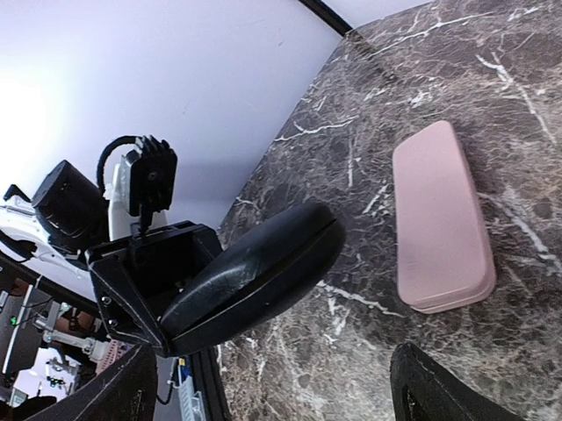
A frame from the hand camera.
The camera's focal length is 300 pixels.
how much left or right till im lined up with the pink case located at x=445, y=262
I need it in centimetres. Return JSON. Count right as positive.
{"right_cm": 11.5}
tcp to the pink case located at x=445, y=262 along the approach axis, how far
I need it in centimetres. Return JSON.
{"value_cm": 8.4}
